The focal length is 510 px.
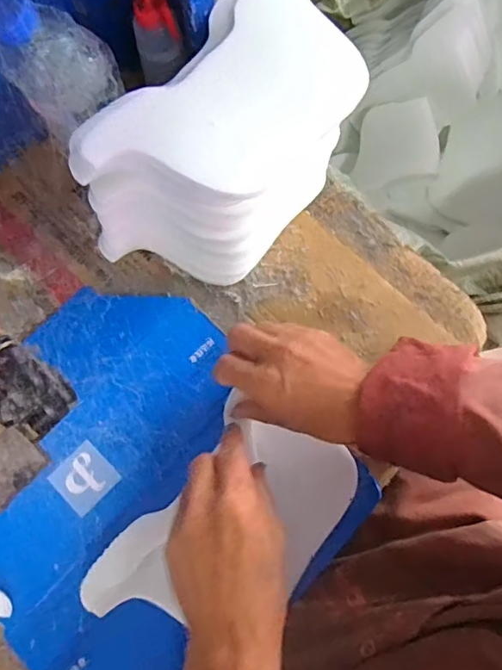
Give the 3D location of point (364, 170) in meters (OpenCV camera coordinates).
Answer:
(0.178, -0.259, 0.789)

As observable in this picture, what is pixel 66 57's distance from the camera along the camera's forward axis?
0.397 metres

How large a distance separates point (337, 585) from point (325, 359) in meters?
0.255

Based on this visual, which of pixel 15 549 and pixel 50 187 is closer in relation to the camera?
pixel 15 549

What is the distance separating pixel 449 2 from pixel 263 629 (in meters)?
0.737

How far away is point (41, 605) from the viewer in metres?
0.416

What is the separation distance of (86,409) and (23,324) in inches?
4.10

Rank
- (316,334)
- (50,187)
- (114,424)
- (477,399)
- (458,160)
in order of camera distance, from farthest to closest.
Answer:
(458,160), (50,187), (114,424), (316,334), (477,399)

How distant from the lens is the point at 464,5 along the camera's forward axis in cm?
63.6

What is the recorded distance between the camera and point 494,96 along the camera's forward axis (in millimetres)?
724

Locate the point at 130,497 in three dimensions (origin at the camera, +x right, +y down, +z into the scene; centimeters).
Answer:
(-10.4, 13.9, 44.1)

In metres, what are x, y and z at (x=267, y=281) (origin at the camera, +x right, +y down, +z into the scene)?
(0.016, -0.053, 0.495)

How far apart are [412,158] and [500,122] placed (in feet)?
0.434

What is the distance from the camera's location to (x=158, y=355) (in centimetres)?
46.5

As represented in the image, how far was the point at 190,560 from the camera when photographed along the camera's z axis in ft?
1.048

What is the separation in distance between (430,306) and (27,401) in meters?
0.413

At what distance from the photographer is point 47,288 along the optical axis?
486 millimetres

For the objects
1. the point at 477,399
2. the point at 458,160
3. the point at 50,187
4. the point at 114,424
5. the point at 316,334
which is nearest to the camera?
the point at 477,399

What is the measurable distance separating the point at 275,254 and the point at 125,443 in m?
0.228

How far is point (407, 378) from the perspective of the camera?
1.143 ft

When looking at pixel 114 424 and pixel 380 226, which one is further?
pixel 380 226

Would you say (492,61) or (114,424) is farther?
(492,61)

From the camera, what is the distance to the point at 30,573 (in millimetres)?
422
